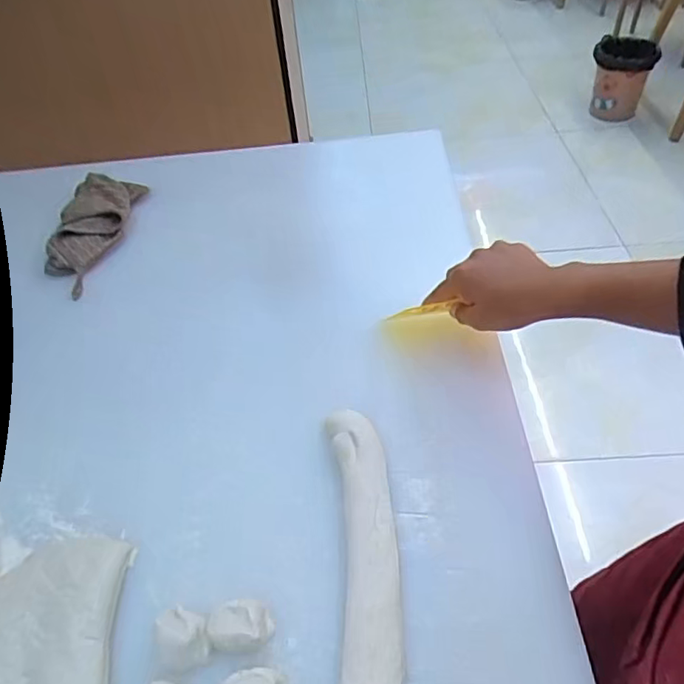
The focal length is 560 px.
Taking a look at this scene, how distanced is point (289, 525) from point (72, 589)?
16.4 cm

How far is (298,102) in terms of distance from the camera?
7.944ft

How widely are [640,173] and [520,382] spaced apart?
3.748 feet

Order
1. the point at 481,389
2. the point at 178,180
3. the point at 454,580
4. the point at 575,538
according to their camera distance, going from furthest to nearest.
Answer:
the point at 575,538, the point at 178,180, the point at 481,389, the point at 454,580

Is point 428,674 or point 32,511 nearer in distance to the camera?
point 428,674

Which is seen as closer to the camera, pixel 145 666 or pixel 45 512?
pixel 145 666

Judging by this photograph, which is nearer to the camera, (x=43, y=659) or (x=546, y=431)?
(x=43, y=659)

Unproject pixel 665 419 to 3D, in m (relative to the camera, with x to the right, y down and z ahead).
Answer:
(0.754, 0.181, 1.304)

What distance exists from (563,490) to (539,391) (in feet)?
0.813

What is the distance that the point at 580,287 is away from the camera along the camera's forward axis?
1.437 ft

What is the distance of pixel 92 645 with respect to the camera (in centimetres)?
38.3

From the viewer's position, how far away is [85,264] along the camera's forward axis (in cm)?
69.1

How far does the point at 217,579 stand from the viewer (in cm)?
42.2

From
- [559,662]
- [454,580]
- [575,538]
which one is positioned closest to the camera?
[559,662]

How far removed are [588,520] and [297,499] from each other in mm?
1111

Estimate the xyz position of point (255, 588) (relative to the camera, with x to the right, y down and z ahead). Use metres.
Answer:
(-0.064, 0.182, 0.415)

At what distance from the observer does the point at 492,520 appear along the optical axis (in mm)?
442

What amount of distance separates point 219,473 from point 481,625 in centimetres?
24.2

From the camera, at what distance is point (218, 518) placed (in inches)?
17.88

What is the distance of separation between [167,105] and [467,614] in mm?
1773

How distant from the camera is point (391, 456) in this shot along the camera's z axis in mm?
476

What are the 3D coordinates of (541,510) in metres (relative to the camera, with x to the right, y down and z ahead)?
(0.158, 0.133, 0.443)

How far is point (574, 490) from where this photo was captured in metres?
1.337
